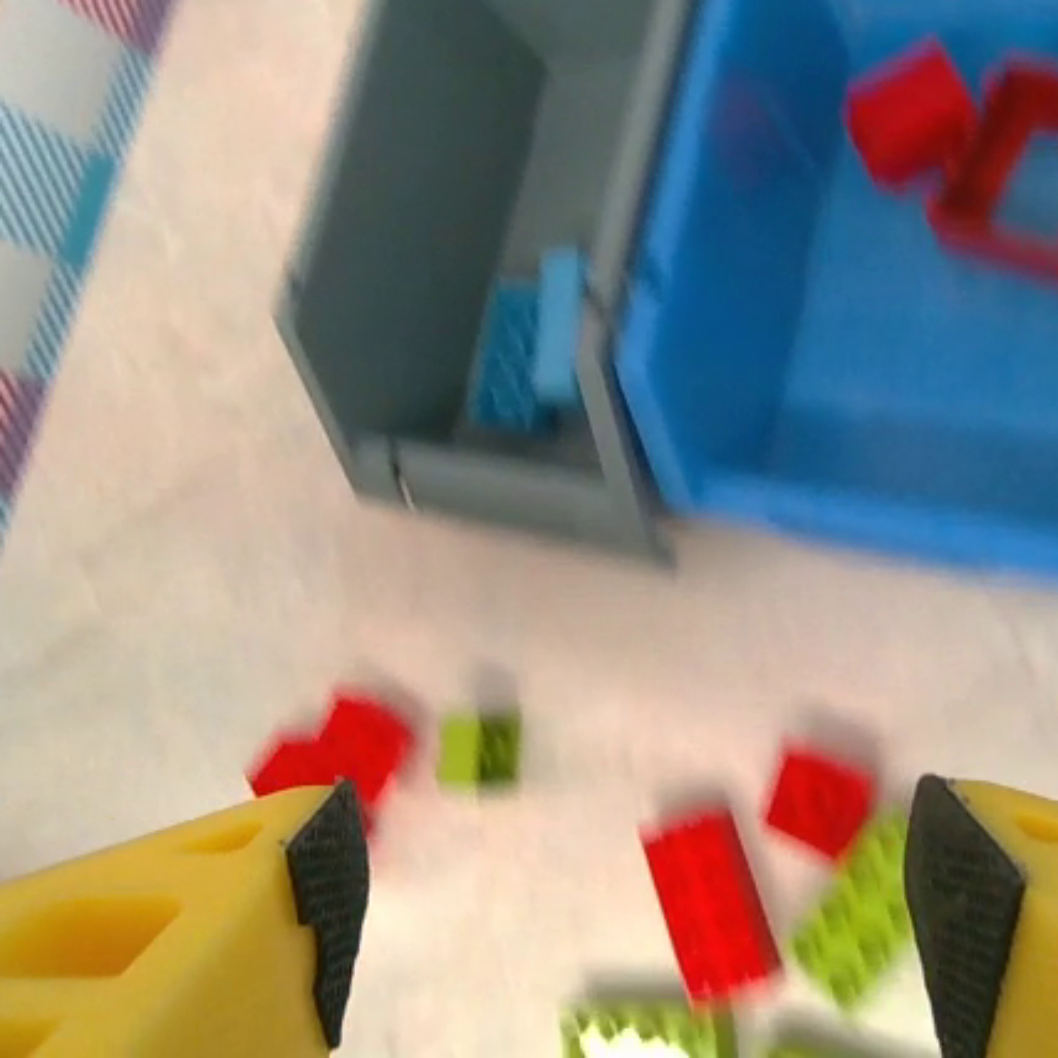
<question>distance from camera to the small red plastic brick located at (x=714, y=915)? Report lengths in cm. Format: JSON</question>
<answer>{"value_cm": 34.9}</answer>
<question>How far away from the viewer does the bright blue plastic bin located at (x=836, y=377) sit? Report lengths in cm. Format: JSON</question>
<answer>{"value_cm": 38.6}</answer>
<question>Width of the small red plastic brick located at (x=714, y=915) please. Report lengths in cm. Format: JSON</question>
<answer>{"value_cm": 3.5}</answer>
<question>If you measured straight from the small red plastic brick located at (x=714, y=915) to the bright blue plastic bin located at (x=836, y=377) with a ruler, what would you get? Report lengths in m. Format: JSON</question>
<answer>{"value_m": 0.207}</answer>
